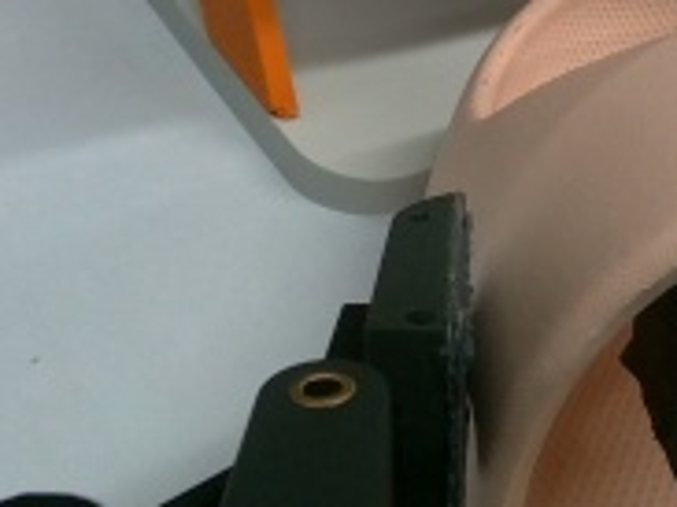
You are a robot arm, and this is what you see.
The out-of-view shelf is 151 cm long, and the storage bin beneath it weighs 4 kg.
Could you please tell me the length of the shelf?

It is 151 cm.

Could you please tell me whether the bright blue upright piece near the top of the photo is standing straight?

The upright piece near the top is actually orange, not blue, and it looks slightly tilted in this view.

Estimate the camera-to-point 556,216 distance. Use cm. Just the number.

8.8

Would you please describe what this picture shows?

A black gripper finger is beside a pinkish-beige item with a broad smooth band and textured inner surfaces, on a pale surface with a rounded grey-white object and an orange piece behind.

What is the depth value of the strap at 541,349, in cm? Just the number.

8.1

